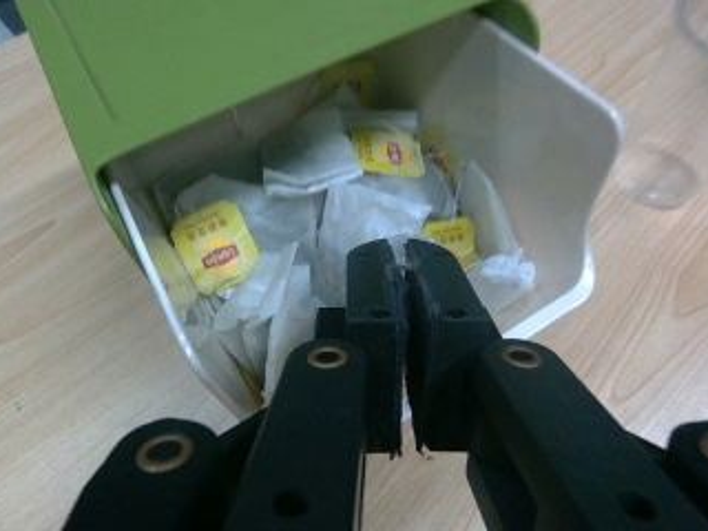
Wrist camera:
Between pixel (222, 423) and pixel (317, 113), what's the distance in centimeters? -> ~14.3 cm
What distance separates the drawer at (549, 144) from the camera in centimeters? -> ~16.3 cm
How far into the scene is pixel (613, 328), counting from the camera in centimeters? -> ~22.9 cm
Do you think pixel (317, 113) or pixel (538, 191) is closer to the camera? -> Pixel (538, 191)
